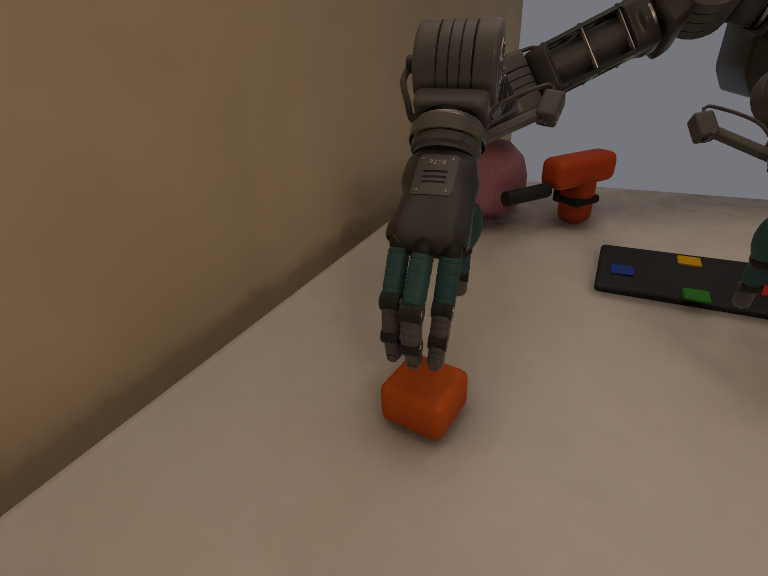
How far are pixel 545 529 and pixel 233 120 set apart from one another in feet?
1.697

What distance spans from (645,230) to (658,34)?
29.2cm

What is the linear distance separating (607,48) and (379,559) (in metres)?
0.740

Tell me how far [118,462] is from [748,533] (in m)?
0.465

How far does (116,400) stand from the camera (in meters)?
0.455

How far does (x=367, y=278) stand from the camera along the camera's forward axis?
2.070 feet

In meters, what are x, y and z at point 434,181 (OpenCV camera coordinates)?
(0.039, -0.083, 0.344)

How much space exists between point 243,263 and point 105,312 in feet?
0.612

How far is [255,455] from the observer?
36.4 cm

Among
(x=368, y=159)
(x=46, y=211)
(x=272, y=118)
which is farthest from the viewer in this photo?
(x=368, y=159)

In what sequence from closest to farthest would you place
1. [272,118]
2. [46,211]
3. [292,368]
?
1. [46,211]
2. [292,368]
3. [272,118]

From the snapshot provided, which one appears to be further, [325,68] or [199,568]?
[325,68]

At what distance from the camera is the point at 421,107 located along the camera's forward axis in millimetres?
368

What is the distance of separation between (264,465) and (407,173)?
0.265m

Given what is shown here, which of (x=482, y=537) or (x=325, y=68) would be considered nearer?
(x=482, y=537)

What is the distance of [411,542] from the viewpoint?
11.60 inches

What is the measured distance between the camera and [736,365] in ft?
1.417

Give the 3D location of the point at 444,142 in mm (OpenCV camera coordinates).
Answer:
(48, -116, 353)

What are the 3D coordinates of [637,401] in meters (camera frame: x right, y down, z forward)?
(0.228, 0.102, 0.397)

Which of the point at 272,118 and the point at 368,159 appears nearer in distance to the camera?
the point at 272,118

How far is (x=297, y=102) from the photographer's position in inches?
24.56

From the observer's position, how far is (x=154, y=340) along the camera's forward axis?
1.586 feet

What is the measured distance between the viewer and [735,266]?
0.584 metres
